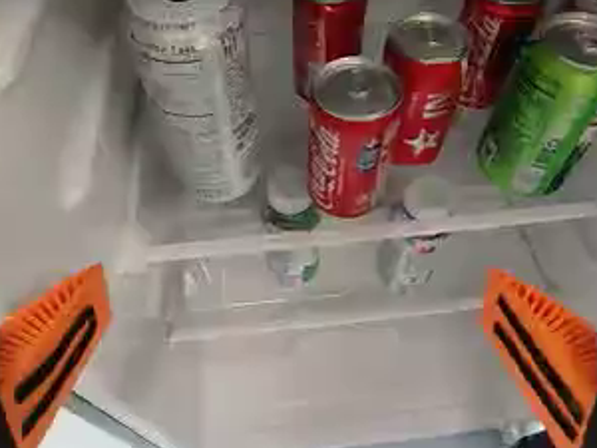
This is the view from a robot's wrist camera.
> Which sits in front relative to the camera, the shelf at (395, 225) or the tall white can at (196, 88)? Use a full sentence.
Depth-wise, of the shelf at (395, 225) and the tall white can at (196, 88), the nearer is the tall white can.
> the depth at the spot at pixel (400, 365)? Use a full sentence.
In camera coordinates, the spot at pixel (400, 365) has a depth of 663 millimetres.
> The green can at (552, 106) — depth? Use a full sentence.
Judging by eye, the green can at (552, 106) is 279 millimetres from the camera.
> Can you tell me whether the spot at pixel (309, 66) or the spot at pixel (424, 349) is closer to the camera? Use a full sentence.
Of the spot at pixel (309, 66) and the spot at pixel (424, 349), the shallower in depth is the spot at pixel (309, 66).
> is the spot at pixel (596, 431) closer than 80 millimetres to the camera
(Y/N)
N.
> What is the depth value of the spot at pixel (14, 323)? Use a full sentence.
The image puts the spot at pixel (14, 323) at a depth of 143 millimetres.
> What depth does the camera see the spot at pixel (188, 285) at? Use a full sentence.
In camera coordinates, the spot at pixel (188, 285) has a depth of 484 millimetres.
